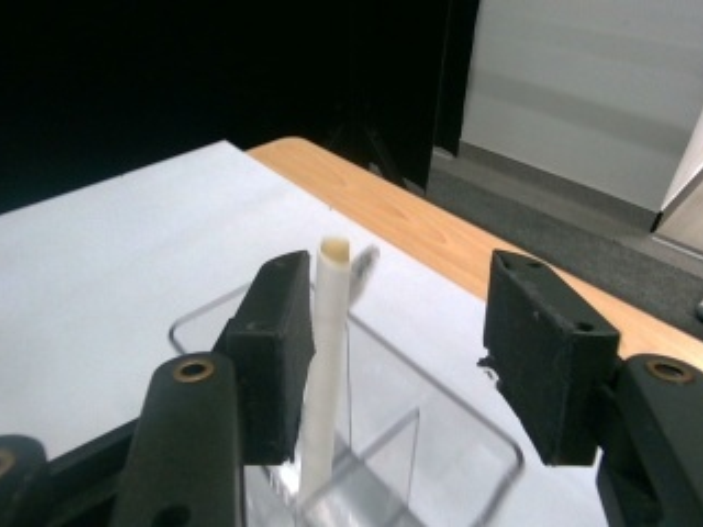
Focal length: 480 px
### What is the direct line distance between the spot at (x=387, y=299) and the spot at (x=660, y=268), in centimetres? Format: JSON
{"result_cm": 130.6}

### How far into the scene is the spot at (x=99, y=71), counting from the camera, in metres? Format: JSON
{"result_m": 0.812}

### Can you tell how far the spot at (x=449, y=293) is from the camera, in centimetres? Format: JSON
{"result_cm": 35.1}

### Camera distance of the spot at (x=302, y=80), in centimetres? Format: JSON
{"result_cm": 117.8}

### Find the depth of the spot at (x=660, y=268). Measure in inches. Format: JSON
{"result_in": 52.7}

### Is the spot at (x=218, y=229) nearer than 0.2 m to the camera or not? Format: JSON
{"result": false}

